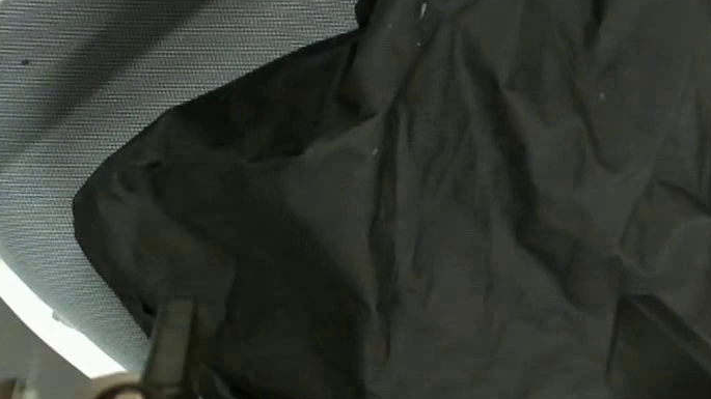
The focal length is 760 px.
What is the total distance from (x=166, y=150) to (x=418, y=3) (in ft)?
0.492

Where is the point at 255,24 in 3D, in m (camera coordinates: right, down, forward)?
(-0.065, -0.113, 0.494)

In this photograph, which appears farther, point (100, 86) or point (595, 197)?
point (100, 86)

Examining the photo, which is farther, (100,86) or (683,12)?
(100,86)

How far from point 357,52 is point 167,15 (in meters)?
0.187

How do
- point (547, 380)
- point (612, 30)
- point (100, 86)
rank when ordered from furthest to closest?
1. point (100, 86)
2. point (547, 380)
3. point (612, 30)

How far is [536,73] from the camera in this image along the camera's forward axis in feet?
1.157

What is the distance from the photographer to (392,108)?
13.60 inches

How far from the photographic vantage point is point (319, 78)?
368 millimetres

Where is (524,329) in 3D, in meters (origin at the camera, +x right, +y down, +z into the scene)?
(0.085, 0.066, 0.396)

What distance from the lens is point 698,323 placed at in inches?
15.75

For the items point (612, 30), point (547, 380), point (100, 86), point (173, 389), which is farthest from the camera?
point (100, 86)

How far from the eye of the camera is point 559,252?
382mm

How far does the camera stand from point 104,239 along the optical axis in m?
0.420

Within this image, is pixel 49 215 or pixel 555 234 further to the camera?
pixel 49 215

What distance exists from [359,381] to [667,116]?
191 millimetres

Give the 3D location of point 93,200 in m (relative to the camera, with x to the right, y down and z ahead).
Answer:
(-0.148, 0.000, 0.420)

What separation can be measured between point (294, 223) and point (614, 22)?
0.540ft

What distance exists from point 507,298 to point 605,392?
0.268 ft

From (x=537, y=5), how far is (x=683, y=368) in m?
0.242

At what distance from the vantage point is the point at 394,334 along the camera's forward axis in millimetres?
376

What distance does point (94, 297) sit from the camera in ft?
1.648

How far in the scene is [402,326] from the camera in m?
0.375
